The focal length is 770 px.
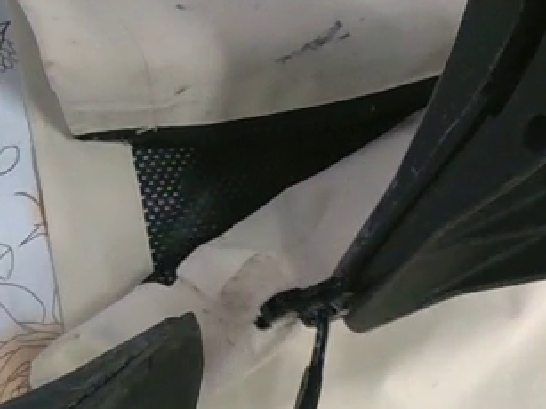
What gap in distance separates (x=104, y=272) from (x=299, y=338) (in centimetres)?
5.8

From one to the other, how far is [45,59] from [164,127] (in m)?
0.050

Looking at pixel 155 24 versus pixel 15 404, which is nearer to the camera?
pixel 15 404

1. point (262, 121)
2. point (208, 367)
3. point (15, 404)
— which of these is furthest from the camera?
point (262, 121)

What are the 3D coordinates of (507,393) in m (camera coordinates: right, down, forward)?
(0.084, 0.068, 0.261)

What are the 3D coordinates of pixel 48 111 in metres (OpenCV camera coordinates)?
(-0.063, -0.026, 0.235)

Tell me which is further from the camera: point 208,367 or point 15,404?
point 208,367

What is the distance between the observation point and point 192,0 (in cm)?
23.0

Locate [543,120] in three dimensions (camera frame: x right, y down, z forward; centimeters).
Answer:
(5.5, -1.7, 14.9)

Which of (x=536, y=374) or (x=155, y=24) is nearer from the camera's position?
(x=155, y=24)

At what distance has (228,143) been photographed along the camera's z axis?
0.254 meters

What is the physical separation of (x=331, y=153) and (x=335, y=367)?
75mm

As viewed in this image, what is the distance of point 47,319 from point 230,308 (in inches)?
1.94

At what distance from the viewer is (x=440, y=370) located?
0.248 meters

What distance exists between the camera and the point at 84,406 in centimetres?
10.1

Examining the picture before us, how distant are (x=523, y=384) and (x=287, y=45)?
5.74 inches

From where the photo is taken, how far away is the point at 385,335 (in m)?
0.242

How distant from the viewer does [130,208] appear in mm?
236

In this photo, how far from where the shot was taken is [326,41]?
0.768ft

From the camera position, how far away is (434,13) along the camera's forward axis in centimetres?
25.3

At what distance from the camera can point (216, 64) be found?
222 millimetres

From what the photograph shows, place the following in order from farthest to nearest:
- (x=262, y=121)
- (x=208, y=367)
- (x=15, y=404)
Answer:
(x=262, y=121) → (x=208, y=367) → (x=15, y=404)

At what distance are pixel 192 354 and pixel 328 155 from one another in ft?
0.427
